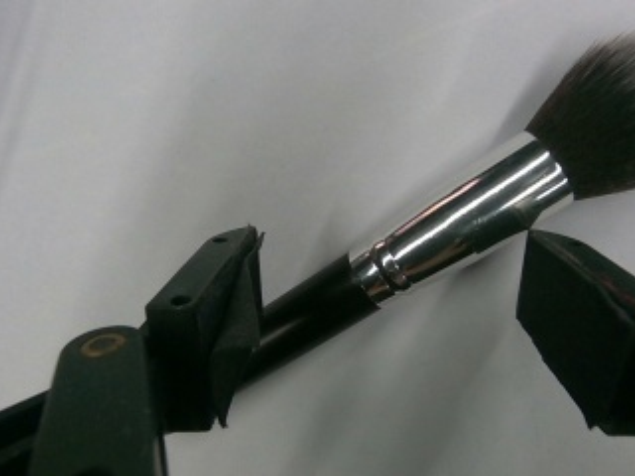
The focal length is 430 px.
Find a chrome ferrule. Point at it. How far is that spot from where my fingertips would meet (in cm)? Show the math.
Where the fingertips would meet: at (386, 267), depth: about 11.4 cm
Chrome ferrule: at (497, 203), depth: about 9.7 cm
Ahead = object depth - fingertip depth = 9.7 - 11.4 = -1.7 cm
Right of the fingertips: about 2.4 cm
Down from the fingertips: about -1.5 cm
Total distance = sqrt(ahead^2 + right^2 + down^2) = sqrt((-1.7)^2 + 2.4^2 + (-1.5)^2) = 3.3 cm
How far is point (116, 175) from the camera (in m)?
0.128
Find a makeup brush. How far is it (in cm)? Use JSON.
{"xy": [626, 127], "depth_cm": 9.4}
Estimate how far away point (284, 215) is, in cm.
12.2
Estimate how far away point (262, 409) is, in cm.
13.0
